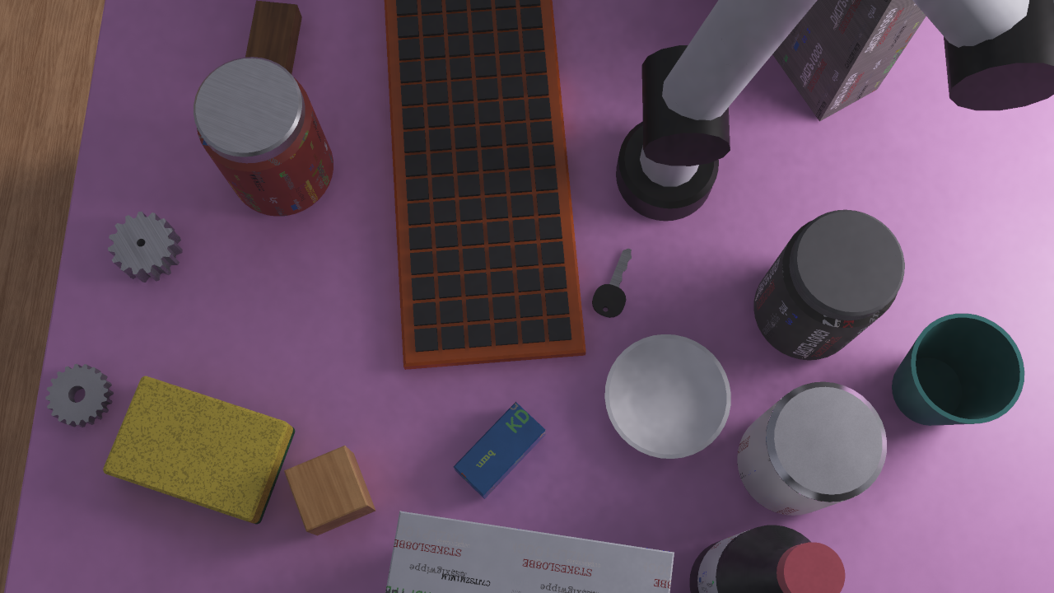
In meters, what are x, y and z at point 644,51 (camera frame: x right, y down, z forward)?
(0.091, -0.190, 0.890)

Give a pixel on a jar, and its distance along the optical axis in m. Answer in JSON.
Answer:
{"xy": [829, 284], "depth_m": 0.712}

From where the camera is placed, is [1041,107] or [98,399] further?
[1041,107]

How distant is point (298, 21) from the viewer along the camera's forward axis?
2.912ft

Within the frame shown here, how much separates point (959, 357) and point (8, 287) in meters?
1.460

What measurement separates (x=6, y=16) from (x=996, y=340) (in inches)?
66.68

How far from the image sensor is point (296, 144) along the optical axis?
76.4 centimetres

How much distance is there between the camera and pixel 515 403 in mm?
791

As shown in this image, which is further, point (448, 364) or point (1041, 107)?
point (1041, 107)

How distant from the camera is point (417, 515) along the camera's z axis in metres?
0.594

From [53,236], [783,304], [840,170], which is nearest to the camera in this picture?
[783,304]

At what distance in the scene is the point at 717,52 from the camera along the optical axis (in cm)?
63.9

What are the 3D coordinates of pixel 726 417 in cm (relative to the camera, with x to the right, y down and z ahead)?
(13.8, 8.3, 79.1)

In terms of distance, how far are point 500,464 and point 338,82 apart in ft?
1.061

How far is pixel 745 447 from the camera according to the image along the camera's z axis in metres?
0.772

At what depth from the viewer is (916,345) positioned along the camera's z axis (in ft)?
2.454

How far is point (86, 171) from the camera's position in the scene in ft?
2.834

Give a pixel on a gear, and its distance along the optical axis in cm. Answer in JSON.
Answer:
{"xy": [67, 392], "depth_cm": 80.8}

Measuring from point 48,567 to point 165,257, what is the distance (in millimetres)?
228
